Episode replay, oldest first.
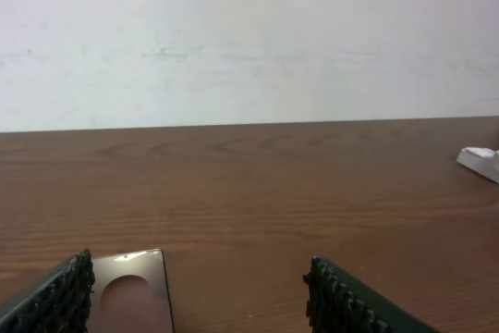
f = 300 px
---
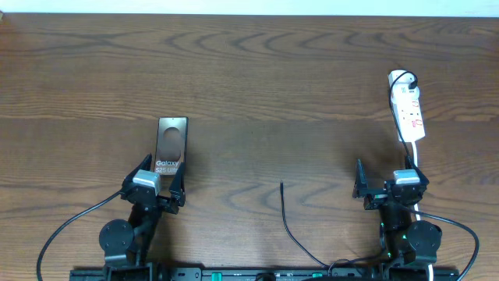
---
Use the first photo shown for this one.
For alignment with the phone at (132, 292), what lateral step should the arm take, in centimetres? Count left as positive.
+7.1

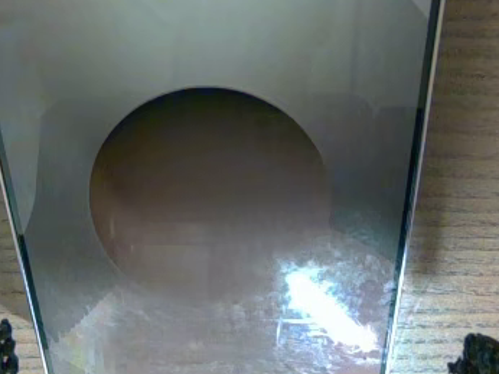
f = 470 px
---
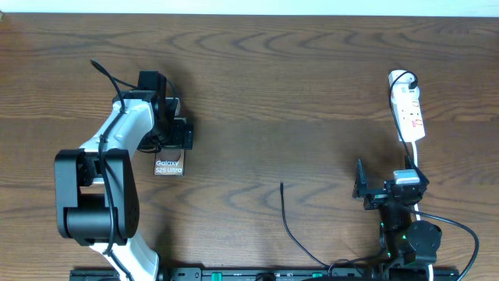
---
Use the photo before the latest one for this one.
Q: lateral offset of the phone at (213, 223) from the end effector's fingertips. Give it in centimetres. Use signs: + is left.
+0.6

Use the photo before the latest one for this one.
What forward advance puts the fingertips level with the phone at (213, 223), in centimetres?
1.5

